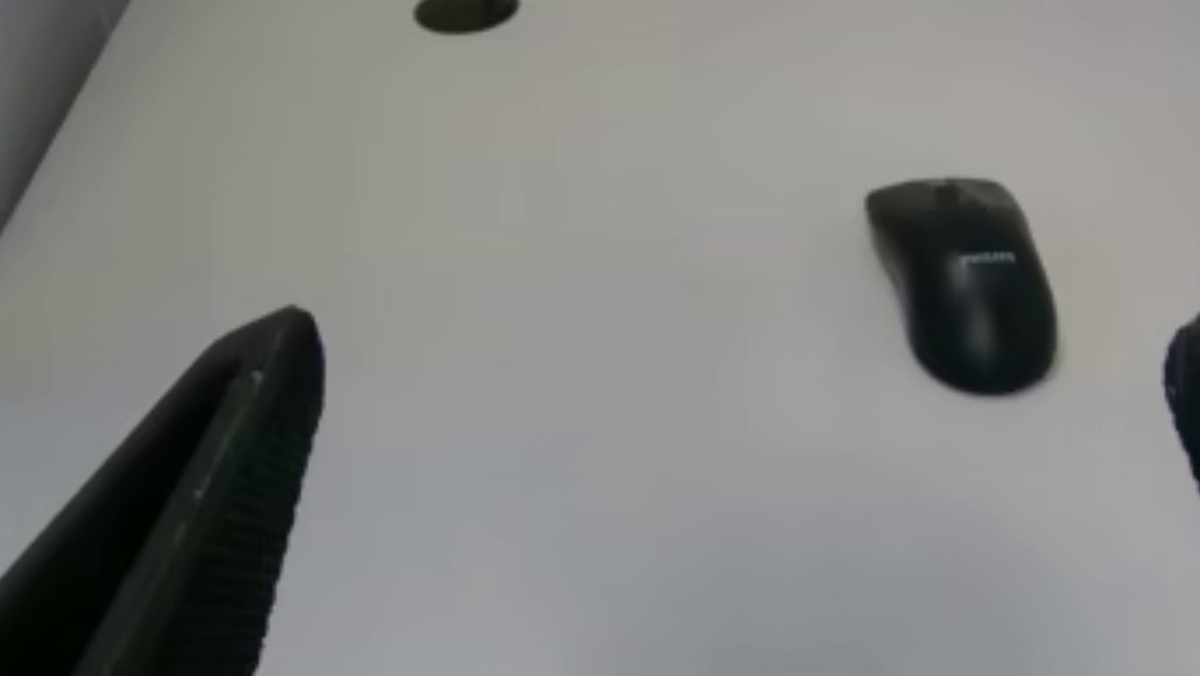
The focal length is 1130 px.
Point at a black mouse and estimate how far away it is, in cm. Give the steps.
Position in the image: (953, 246)
Edge pixels: (903, 305), (1035, 260)
Apparent size = √((1035 − 903)² + (305 − 260)²) = 139 px
Real size ≈ 5.0 cm
Depth = focal length × real size / apparent size = 1130 × 5.0 / 139 = 40.6 cm
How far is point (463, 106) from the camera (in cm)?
56.8
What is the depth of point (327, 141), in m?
0.55
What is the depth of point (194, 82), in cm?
59.8
